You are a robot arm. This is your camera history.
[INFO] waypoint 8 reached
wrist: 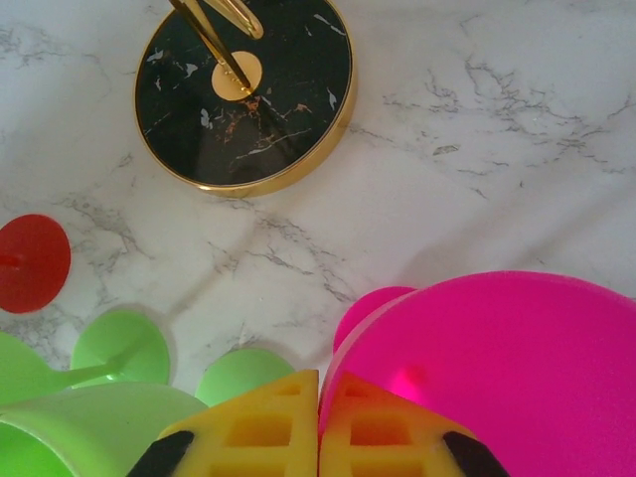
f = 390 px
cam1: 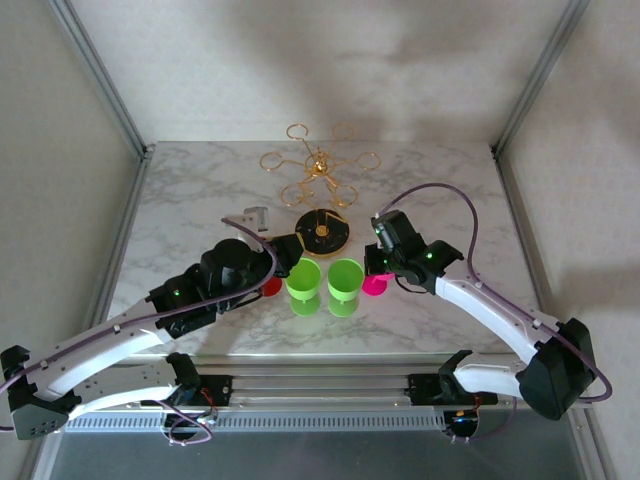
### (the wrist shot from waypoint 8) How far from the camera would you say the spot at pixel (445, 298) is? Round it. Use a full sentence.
The distance from the camera to the spot at pixel (445, 298) is 10 cm.

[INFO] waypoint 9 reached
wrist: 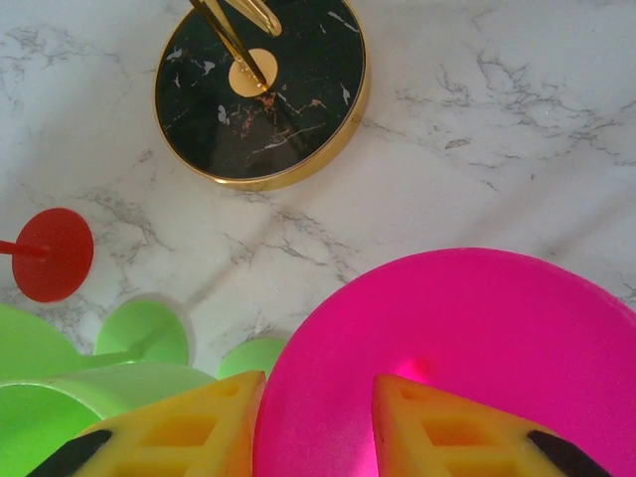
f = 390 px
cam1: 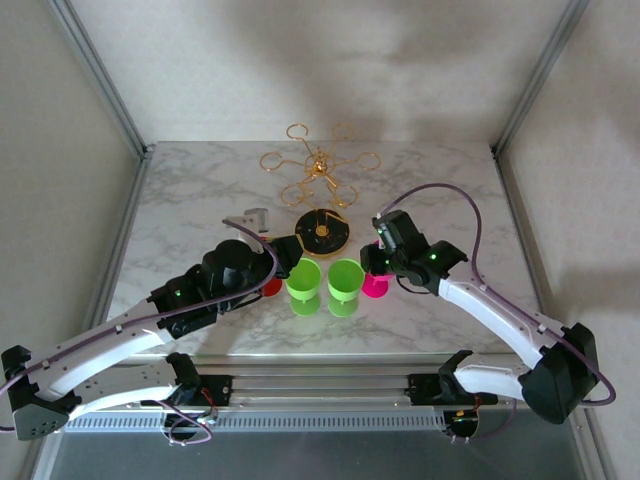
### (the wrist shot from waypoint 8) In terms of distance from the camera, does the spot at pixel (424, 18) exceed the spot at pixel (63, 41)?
Nope.

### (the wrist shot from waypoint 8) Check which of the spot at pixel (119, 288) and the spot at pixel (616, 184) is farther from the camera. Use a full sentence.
Given the spot at pixel (119, 288) and the spot at pixel (616, 184), the farther one from the lens is the spot at pixel (119, 288).

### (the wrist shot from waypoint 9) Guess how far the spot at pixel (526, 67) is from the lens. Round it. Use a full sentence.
The spot at pixel (526, 67) appears at a camera distance of 24 cm.

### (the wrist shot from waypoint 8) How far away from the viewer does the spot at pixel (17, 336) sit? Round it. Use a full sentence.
In camera coordinates, the spot at pixel (17, 336) has a depth of 28 cm.

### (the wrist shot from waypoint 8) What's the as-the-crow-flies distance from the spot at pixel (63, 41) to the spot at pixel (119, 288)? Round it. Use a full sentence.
Between the spot at pixel (63, 41) and the spot at pixel (119, 288), the distance is 22 cm.

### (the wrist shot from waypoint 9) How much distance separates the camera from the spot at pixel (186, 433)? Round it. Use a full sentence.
The image puts the spot at pixel (186, 433) at a depth of 7 cm.

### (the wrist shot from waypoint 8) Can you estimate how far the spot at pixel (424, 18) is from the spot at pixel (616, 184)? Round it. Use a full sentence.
distance from the spot at pixel (616, 184) to the spot at pixel (424, 18) is roughly 16 cm

